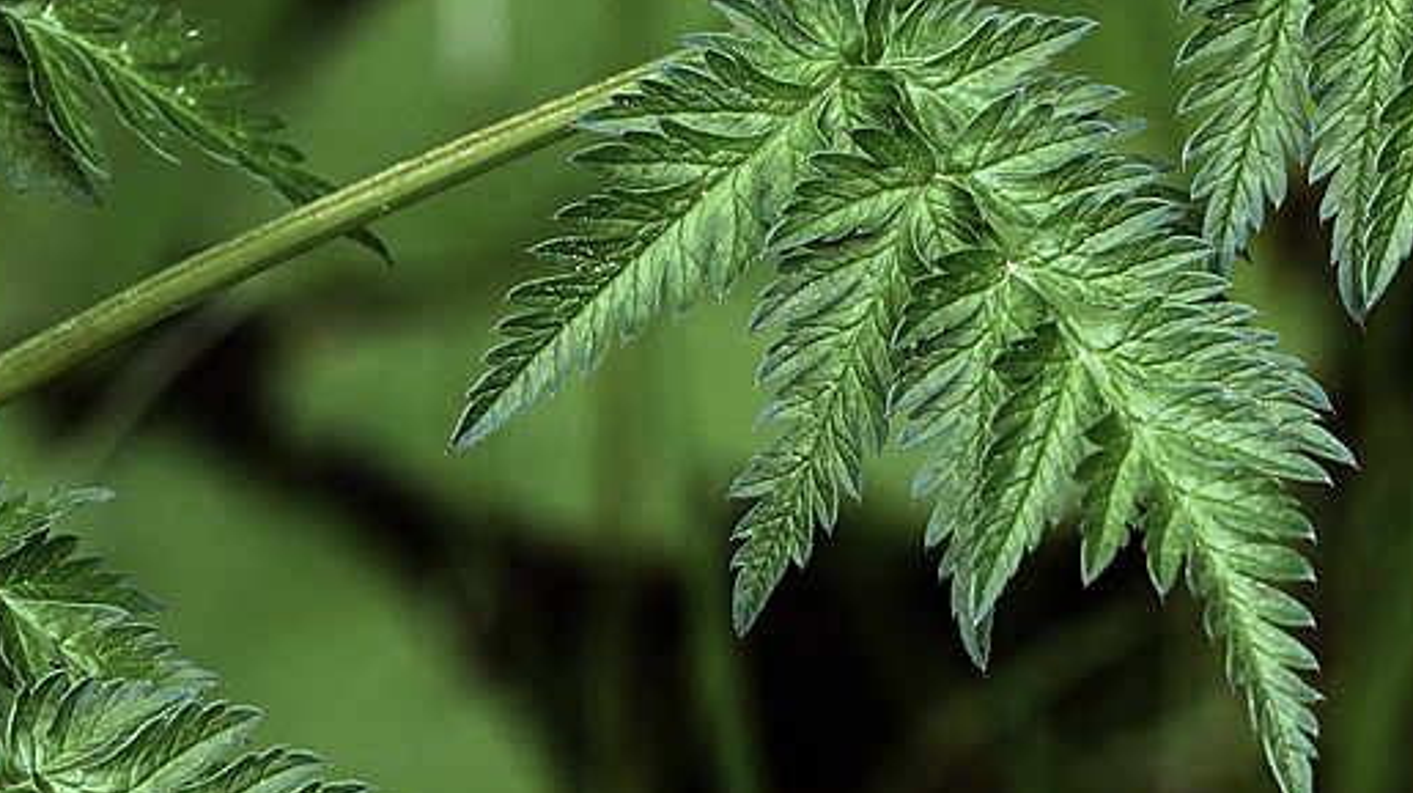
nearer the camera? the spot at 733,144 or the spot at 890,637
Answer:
The spot at 733,144.
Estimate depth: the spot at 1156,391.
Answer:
24.9 centimeters.
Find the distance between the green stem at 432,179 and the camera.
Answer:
25.9 centimeters.
